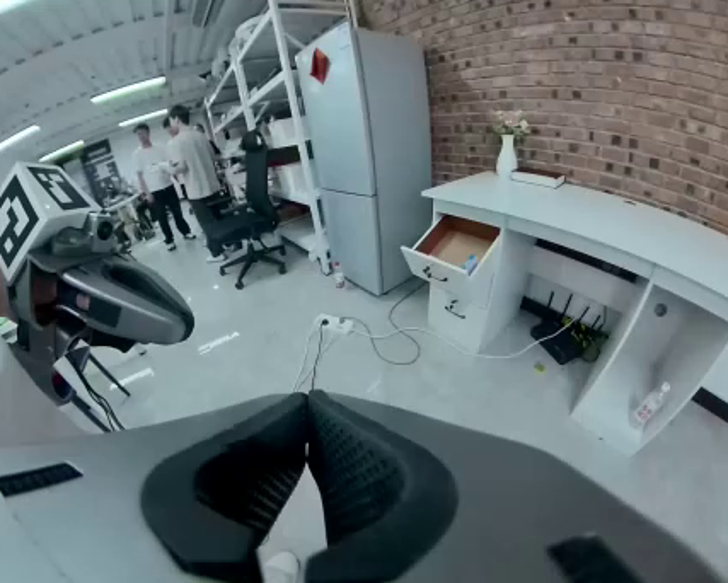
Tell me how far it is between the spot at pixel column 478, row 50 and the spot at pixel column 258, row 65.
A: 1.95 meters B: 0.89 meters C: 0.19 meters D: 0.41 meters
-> A: 1.95 meters
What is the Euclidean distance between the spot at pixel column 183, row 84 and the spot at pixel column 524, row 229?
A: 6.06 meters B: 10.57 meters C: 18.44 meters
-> A: 6.06 meters
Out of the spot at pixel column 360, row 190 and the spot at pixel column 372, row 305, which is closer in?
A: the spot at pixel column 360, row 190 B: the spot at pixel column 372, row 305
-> A: the spot at pixel column 360, row 190
